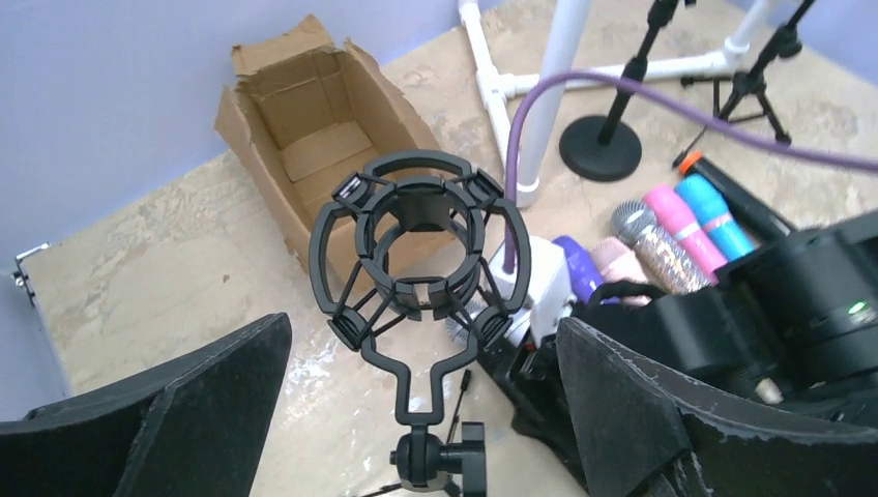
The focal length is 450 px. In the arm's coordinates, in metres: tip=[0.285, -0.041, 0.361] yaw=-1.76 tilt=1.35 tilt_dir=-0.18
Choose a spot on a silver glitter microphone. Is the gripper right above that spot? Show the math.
Silver glitter microphone: at (638, 230)
Spot straight below the gripper: (449, 443)
Offset right in the image: about 0.221 m
Offset up in the image: about 0.219 m
Image right, in the arm's axes = (cos(yaw), sin(yaw)) = (cos(-1.76), sin(-1.76)) = (-0.188, -0.982)
Image up, in the arm's axes = (-sin(yaw), cos(yaw)) = (0.982, -0.188)
Move = offset right * image right + offset up * image up = 0.221 * (-0.188, -0.982) + 0.219 * (0.982, -0.188) = (0.174, -0.258) m
Goal = tip + move = (0.285, -0.041) + (0.174, -0.258) = (0.459, -0.299) m
Length of the move = sqrt(0.174^2 + (-0.258)^2) = 0.311 m
Lined up (within 0.02 m)? 0.311 >= 0.02, so no
